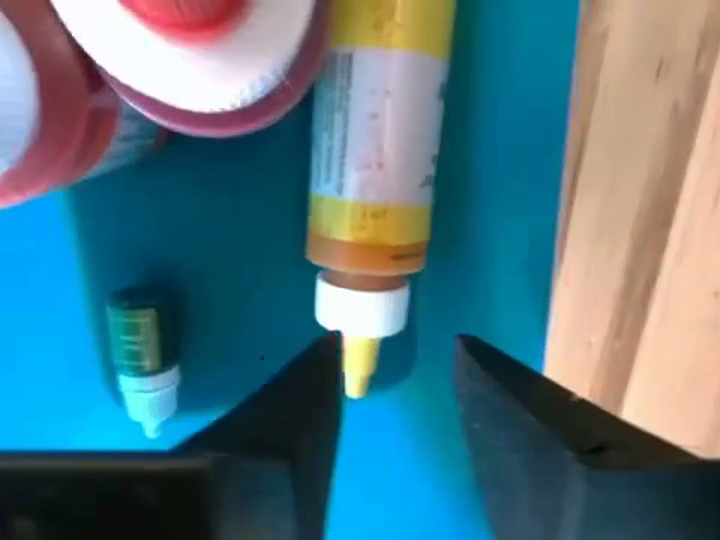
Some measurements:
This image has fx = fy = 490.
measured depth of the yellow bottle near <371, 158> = 0.110 meters
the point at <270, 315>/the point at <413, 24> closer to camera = The point at <413, 24>
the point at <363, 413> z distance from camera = 0.172 meters
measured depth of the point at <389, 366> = 0.168 meters
